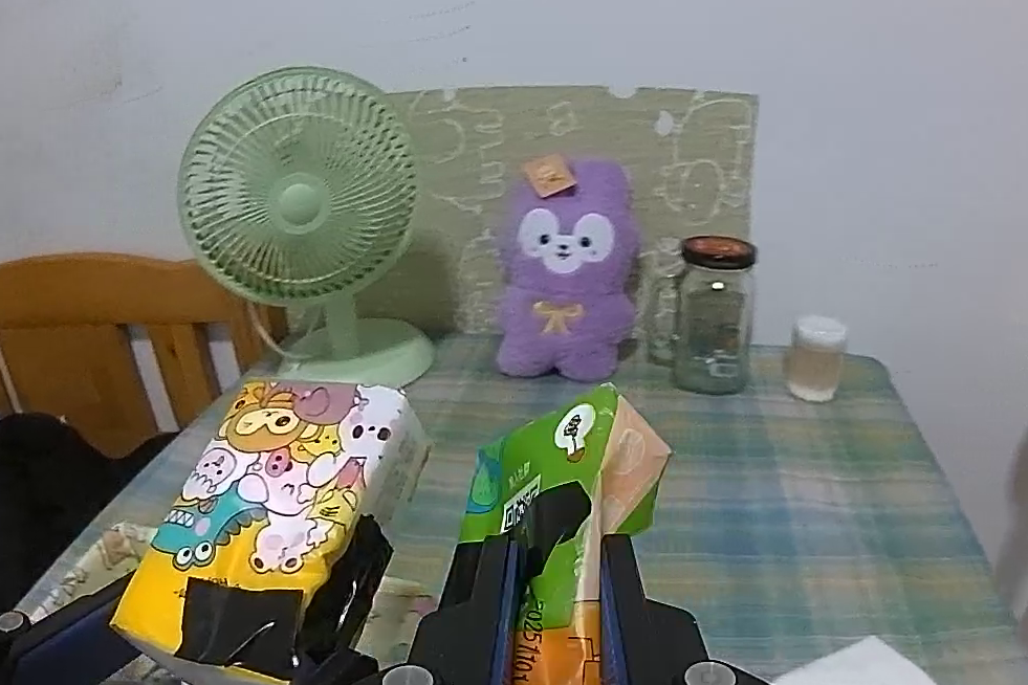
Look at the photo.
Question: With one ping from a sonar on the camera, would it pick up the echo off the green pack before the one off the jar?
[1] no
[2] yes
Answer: [2]

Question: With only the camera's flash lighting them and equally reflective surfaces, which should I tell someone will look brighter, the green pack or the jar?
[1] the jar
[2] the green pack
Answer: [2]

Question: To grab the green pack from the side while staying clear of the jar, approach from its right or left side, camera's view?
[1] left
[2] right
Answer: [1]

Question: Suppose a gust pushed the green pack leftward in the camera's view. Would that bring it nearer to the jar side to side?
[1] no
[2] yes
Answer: [1]

